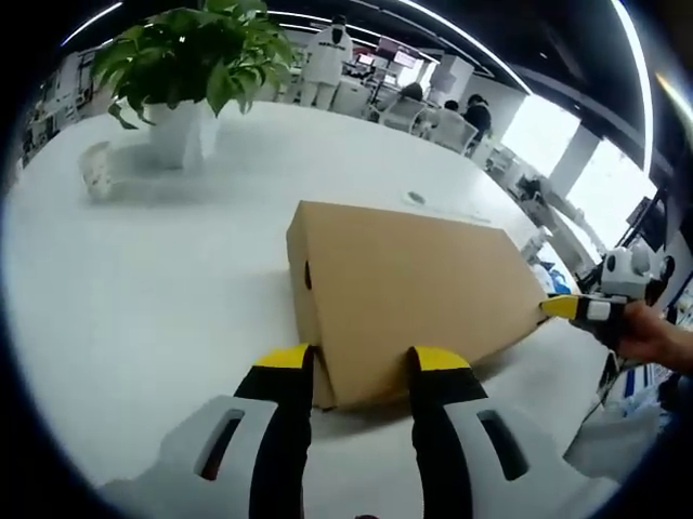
Operator: Given the spot at (467, 124) and the closed brown cardboard shoe box at (406, 285), return the one closer to the camera. Tell me briefly.
Robot: It's the closed brown cardboard shoe box at (406, 285).
Operator: What's the depth of the spot at (286, 353) in this frame? Report lengths in centimetres. Tell me briefly.
Robot: Somewhere near 10 centimeters.
Operator: I'd like the distance from the camera to the spot at (481, 267). Report lengths in centimetres. Tell me briefly.
Robot: Depth: 19 centimeters.
Operator: Pick the farther one: the spot at (400, 306) or the spot at (285, 364). Tell me briefly.
Robot: Probably the spot at (400, 306).
Operator: Estimate the camera's range to the spot at (373, 229). Report lengths in centimetres. Tell me briefly.
Robot: 17 centimeters.
Operator: I'd like the distance from the camera to the spot at (510, 165). Report lengths in centimetres. Tell me briefly.
Robot: Maybe 382 centimeters.
